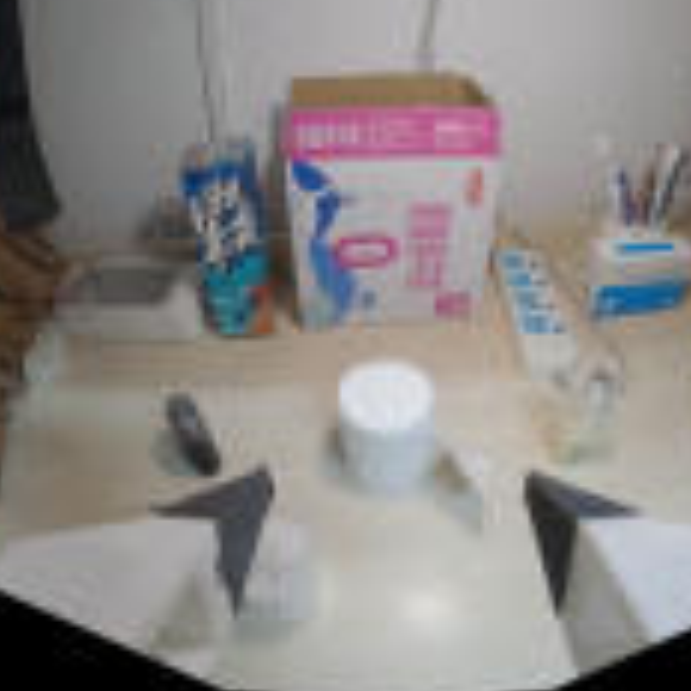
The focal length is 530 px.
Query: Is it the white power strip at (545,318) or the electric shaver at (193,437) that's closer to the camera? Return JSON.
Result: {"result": "electric shaver"}
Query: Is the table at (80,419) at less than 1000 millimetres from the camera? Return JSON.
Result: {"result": true}
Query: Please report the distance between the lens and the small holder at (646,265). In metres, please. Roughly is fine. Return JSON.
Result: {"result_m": 0.57}
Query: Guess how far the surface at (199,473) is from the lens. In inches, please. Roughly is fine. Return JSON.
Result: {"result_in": 20}
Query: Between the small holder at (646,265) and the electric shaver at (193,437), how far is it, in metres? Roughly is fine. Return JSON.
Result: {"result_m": 0.55}
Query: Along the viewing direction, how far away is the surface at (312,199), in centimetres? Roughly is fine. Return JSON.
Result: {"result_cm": 52}
